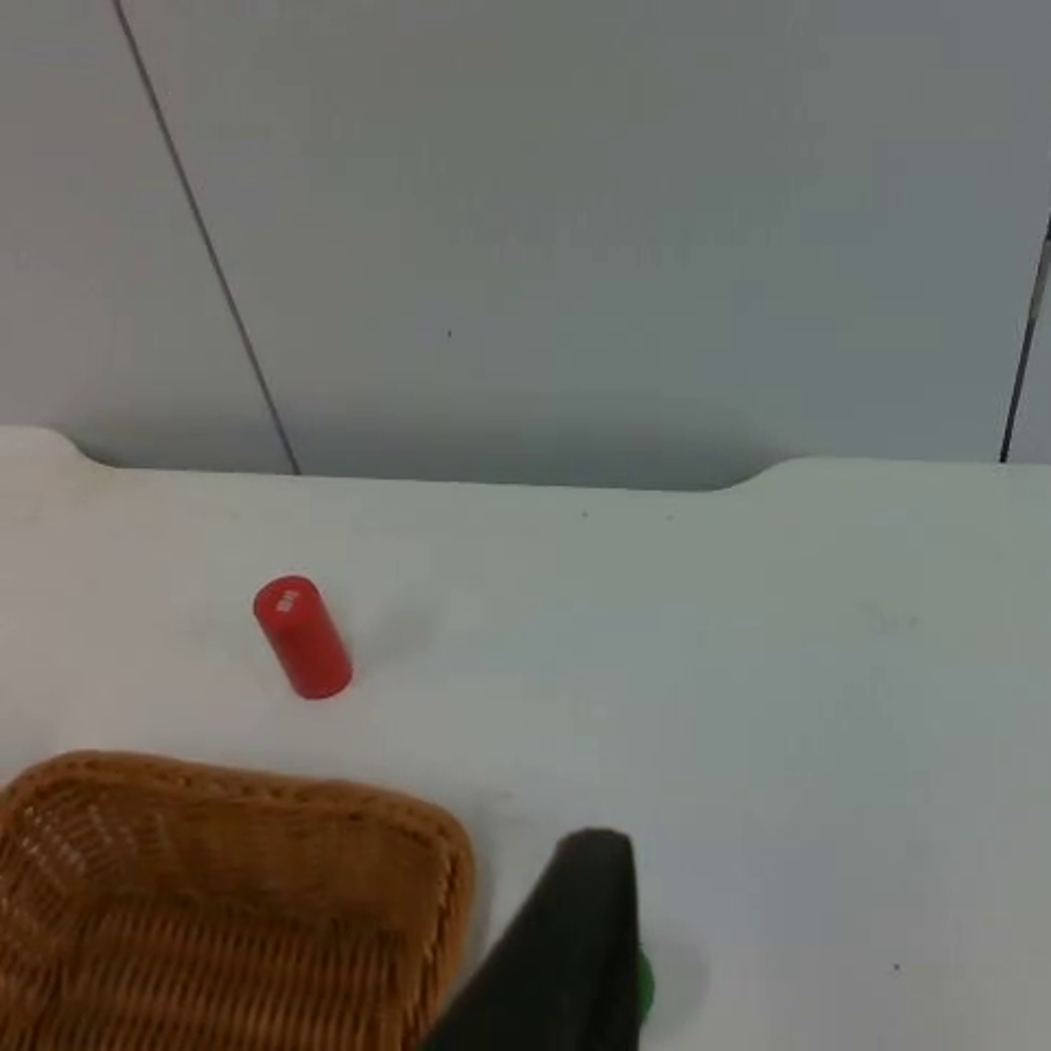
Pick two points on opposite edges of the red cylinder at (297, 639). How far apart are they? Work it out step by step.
Physical size: about 2.7 cm
Edges: (274, 652), (330, 623)
Size in the image = sqrt((330 - 274)^2 + (652 - 623)^2) = 63 px
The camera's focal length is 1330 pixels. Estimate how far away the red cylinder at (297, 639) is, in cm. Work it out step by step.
Distance = focal length * physical size / size in the image = 1330 * 2.7 / 63 = 57.0 cm
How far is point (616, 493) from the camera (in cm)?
70.5
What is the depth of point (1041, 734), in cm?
59.6
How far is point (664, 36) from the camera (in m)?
0.535
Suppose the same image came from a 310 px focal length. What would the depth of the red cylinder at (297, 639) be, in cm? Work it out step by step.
Distance = focal length * physical size / size in the image = 310 * 2.7 / 63 = 13.3 cm
